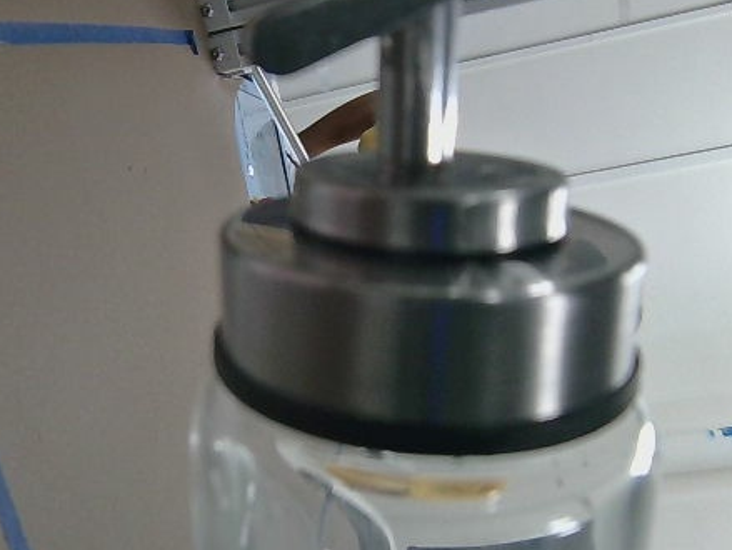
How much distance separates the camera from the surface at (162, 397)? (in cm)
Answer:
About 41 cm.
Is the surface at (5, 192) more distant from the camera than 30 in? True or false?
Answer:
False.
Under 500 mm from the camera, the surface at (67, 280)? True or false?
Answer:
True.
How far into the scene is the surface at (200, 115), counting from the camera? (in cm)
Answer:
About 55 cm.
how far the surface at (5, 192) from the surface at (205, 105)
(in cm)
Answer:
About 28 cm.
